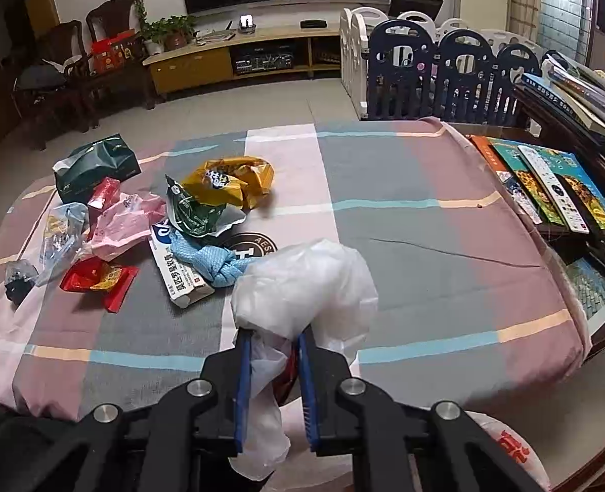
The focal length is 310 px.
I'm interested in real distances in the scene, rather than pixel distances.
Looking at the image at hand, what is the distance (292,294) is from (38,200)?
0.706 m

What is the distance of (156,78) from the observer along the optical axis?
1931mm

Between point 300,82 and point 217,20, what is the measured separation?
0.934 metres

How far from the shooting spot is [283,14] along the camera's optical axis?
205.7cm

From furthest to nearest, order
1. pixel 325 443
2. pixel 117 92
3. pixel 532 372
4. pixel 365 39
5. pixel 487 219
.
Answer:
pixel 117 92
pixel 365 39
pixel 487 219
pixel 532 372
pixel 325 443

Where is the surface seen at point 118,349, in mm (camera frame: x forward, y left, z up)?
(282, 198, -113)

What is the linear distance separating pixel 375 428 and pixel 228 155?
0.525 meters

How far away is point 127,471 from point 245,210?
386 mm

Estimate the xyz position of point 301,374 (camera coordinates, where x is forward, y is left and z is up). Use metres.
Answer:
(0.092, 0.000, -0.040)

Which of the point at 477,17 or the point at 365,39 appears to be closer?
the point at 365,39

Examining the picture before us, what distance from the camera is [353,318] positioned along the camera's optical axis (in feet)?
0.405

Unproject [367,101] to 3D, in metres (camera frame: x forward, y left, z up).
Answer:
(1.499, -0.354, 0.757)

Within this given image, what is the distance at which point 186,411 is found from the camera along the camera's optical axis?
0.064m

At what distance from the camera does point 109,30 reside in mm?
1850

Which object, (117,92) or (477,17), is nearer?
(477,17)

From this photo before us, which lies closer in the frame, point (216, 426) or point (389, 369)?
point (216, 426)

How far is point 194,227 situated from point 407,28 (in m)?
1.492

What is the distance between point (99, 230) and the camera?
33.0 cm

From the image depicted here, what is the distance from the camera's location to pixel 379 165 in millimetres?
482

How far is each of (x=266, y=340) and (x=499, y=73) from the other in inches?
76.12

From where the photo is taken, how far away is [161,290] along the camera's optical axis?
336 millimetres

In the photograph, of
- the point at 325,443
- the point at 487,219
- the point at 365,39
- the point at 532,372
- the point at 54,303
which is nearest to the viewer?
the point at 325,443

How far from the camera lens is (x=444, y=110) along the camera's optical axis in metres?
1.505
